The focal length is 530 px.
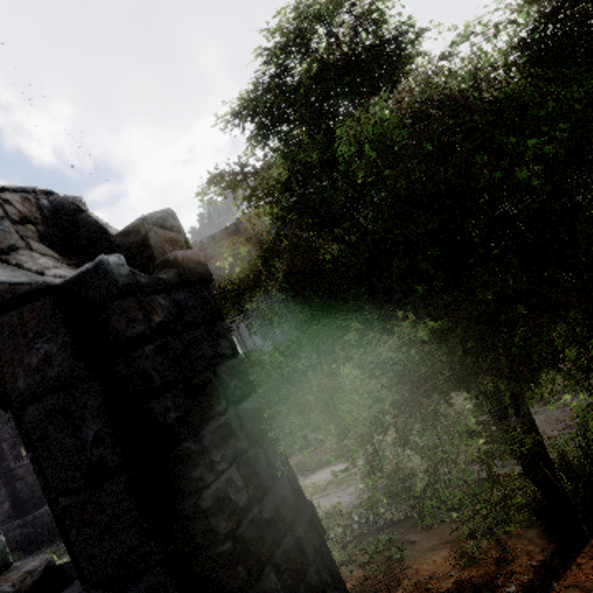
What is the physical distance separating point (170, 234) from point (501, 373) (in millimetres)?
2974

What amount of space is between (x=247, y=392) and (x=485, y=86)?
3176 millimetres

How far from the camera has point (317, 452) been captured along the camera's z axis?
655 inches

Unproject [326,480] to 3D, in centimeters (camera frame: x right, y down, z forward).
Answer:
(72, 458, 1342)

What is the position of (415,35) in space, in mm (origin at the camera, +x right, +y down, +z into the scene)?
(1254, -2792, 5694)

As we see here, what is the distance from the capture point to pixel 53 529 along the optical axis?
19044 mm

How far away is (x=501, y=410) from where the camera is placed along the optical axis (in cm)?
676

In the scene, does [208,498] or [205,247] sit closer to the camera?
[208,498]

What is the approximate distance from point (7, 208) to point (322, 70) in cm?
332

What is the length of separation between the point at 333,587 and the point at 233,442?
1.42 meters

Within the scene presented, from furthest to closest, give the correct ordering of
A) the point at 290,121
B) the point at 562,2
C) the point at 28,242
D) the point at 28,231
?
the point at 290,121 > the point at 562,2 > the point at 28,231 > the point at 28,242

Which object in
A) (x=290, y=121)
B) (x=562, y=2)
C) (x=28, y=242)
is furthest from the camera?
(x=290, y=121)

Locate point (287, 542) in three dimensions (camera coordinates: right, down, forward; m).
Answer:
(-0.08, 1.79, 3.89)

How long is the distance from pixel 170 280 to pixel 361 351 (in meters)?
1.54

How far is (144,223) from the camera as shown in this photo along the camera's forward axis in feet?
14.4

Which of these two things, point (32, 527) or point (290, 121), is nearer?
point (290, 121)

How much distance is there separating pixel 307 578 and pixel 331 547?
616cm

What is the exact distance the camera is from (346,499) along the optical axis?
1151 centimetres

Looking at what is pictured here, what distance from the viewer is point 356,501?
1128 centimetres

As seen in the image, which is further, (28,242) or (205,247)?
(205,247)

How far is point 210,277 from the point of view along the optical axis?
14.7ft

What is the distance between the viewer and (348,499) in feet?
37.7

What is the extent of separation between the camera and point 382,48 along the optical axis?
530cm
